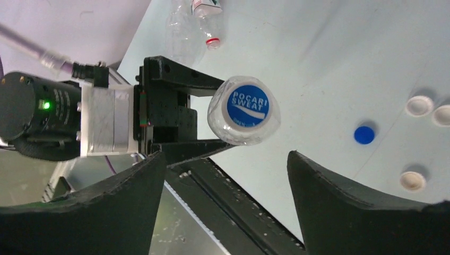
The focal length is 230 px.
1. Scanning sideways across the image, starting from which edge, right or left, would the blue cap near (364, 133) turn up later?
left
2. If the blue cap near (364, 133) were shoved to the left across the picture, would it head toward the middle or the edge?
the middle
